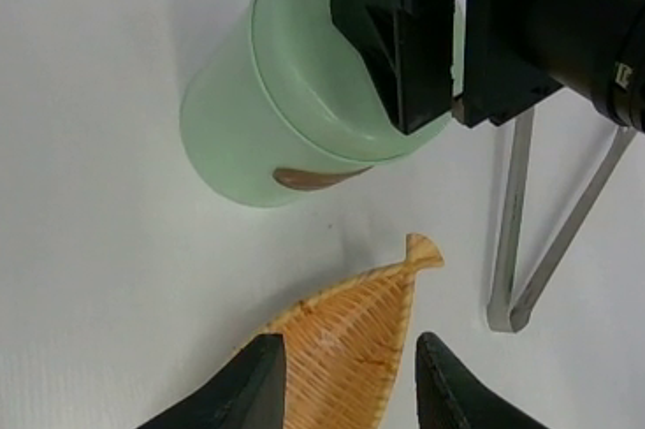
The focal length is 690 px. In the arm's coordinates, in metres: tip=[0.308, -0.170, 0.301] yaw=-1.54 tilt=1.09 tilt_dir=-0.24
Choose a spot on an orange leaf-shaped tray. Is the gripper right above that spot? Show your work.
Orange leaf-shaped tray: pixel (345, 334)
Where the gripper would land: (129, 362)
Gap right in the image ≈ 0.132 m
Gap up in the image ≈ 0.019 m
Image right, in the arm's axes = (cos(yaw), sin(yaw)) = (cos(-1.54), sin(-1.54)) = (0.031, -1.000)
Image up, in the arm's axes = (-sin(yaw), cos(yaw)) = (1.000, 0.031)
Move = gap right * image right + gap up * image up = 0.132 * (0.031, -1.000) + 0.019 * (1.000, 0.031) = (0.023, -0.131) m
Goal = tip + move = (0.308, -0.170) + (0.023, -0.131) = (0.331, -0.301) m
Length of the move = sqrt(0.023^2 + (-0.131)^2) = 0.133 m
Lined up (within 0.02 m)? 0.133 >= 0.02, so no
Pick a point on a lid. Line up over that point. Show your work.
Lid: pixel (315, 74)
Where the gripper would land: (129, 362)
Gap right in the image ≈ 0.046 m
Gap up in the image ≈ 0.122 m
Image right, in the arm's axes = (cos(yaw), sin(yaw)) = (cos(-1.54), sin(-1.54)) = (0.031, -1.000)
Image up, in the arm's axes = (-sin(yaw), cos(yaw)) = (1.000, 0.031)
Move = gap right * image right + gap up * image up = 0.046 * (0.031, -1.000) + 0.122 * (1.000, 0.031) = (0.123, -0.042) m
Goal = tip + move = (0.308, -0.170) + (0.123, -0.042) = (0.431, -0.212) m
Length of the move = sqrt(0.123^2 + (-0.042)^2) = 0.130 m
Lined up to begin with (within 0.02 m)? 0.130 >= 0.02, so no
